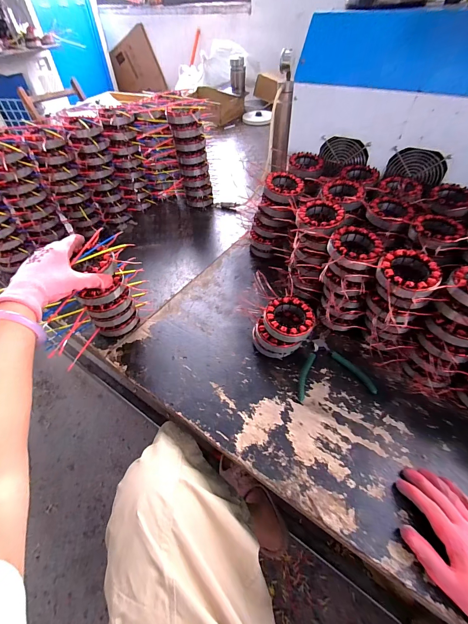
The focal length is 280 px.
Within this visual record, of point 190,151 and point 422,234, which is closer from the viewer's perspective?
point 422,234

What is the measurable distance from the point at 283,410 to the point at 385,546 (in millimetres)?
207

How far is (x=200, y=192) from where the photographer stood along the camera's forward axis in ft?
2.86

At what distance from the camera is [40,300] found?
0.36 metres

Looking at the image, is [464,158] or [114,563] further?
[464,158]

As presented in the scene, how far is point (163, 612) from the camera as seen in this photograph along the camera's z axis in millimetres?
338

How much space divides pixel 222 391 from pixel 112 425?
0.72 metres

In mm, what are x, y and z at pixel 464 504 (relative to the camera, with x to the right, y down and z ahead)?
(297, 248, 366)

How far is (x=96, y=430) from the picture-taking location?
1.02 metres

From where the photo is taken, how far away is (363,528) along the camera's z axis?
14.55 inches

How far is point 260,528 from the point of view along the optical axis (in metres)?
0.62

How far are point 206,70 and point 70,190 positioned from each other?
1.32 m

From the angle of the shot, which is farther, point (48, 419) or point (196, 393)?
point (48, 419)

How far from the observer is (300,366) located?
20.97 inches

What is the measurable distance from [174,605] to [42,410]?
105.3cm

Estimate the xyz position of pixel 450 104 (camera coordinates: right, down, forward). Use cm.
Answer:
(40.4, -38.8, 52.9)

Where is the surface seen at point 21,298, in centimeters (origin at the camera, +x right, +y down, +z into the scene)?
(-26.2, -1.7, 34.9)

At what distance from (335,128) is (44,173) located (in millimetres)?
688

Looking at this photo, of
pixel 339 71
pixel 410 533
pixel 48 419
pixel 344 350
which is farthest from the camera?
pixel 48 419

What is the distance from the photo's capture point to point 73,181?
2.306 feet

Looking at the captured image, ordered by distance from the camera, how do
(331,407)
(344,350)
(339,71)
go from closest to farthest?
(331,407) < (344,350) < (339,71)

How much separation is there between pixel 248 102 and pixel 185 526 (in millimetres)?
1832

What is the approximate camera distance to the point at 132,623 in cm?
33.0
